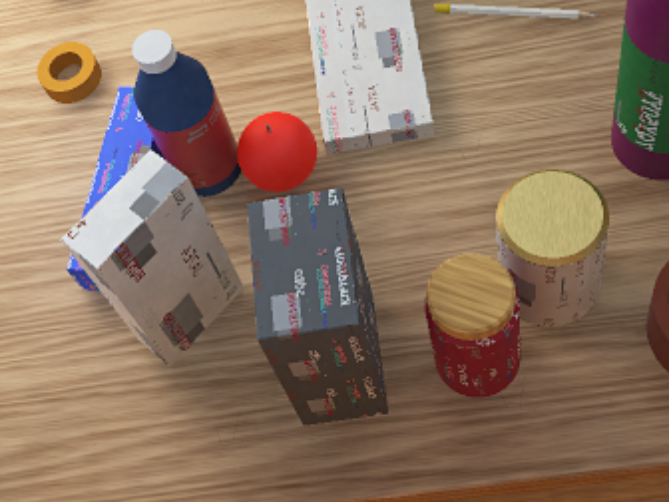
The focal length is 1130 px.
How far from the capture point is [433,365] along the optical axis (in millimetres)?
847

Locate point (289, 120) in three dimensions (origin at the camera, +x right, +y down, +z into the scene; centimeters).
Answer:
(-3.6, -10.4, 90.0)

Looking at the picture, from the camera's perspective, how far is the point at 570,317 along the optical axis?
833 millimetres

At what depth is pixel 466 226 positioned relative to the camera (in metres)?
0.896

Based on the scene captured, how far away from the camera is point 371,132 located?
0.925 m

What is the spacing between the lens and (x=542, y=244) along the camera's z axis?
0.758 meters

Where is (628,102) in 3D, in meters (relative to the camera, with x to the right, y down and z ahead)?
(0.212, -0.107, 0.828)

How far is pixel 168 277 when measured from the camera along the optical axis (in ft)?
2.623

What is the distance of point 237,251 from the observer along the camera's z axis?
36.06 inches

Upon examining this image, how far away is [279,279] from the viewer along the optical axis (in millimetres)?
710

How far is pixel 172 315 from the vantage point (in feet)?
2.738
